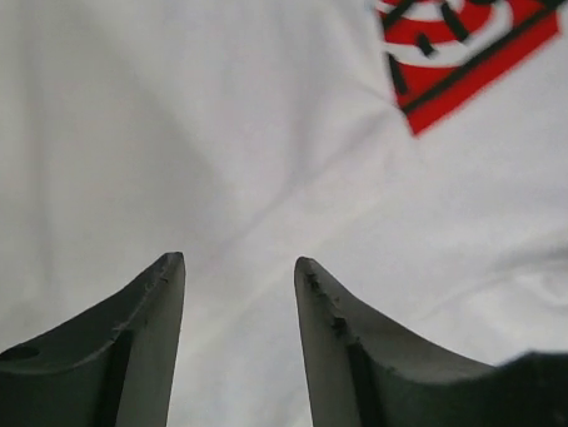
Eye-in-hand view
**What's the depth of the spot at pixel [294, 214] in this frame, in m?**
Roughly 0.229m.

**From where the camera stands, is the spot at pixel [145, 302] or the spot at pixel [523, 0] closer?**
The spot at pixel [145, 302].

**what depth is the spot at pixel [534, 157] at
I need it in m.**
Roughly 0.244m.

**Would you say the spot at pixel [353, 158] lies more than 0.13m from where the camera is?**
Yes.

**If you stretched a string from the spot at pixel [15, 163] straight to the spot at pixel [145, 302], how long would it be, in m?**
Roughly 0.145m.

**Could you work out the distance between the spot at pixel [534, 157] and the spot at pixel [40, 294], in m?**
Roughly 0.244m.

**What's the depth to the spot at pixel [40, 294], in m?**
Roughly 0.219m.

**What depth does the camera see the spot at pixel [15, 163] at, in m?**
Roughly 0.204m.

